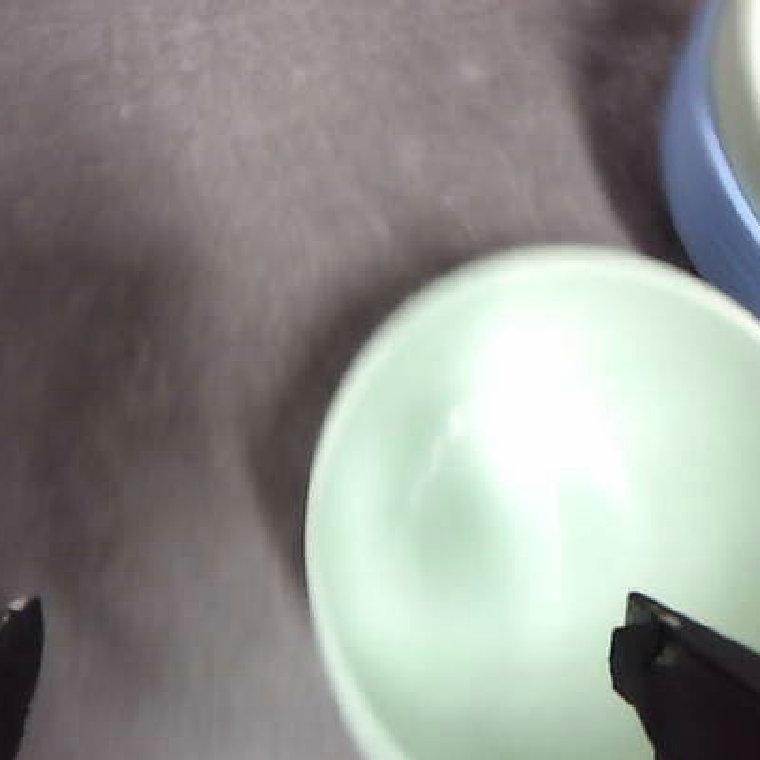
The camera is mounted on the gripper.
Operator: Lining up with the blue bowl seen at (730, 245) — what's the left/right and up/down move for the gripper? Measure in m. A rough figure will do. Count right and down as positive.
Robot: 0.11, -0.04
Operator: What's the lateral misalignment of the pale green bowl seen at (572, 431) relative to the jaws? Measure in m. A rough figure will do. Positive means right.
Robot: 0.07
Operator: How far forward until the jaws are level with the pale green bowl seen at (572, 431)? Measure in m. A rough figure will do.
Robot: 0.12
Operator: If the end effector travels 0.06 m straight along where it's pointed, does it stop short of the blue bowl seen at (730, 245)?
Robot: Yes
